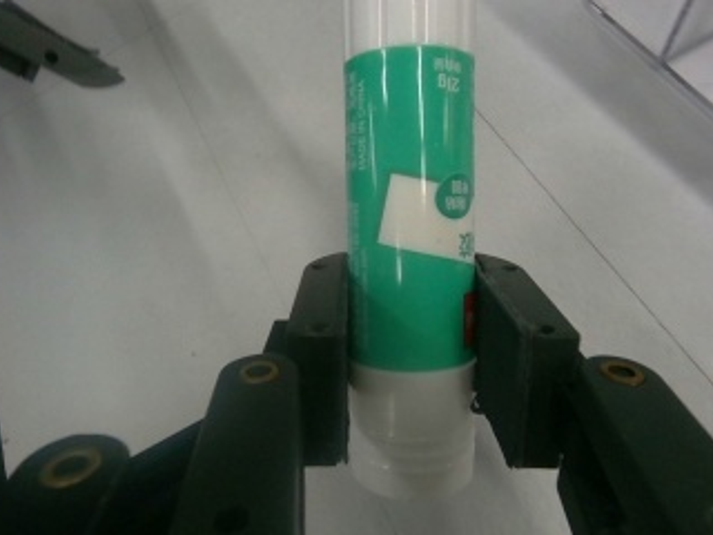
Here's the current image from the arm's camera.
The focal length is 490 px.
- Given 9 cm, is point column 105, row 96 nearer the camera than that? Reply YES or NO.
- NO.
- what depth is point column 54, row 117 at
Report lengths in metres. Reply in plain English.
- Point column 54, row 117 lies at roughly 0.219 m from the camera.
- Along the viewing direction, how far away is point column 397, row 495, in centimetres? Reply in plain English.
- The range from the camera to point column 397, row 495 is 9.0 cm.
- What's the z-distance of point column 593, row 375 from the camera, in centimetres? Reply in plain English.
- From the lens, point column 593, row 375 is about 6.8 cm away.
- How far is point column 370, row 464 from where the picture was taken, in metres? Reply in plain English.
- Point column 370, row 464 sits 0.091 m from the camera.
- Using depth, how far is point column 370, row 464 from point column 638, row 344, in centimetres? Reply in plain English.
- The vector from point column 370, row 464 to point column 638, row 344 has a length of 8.6 cm.
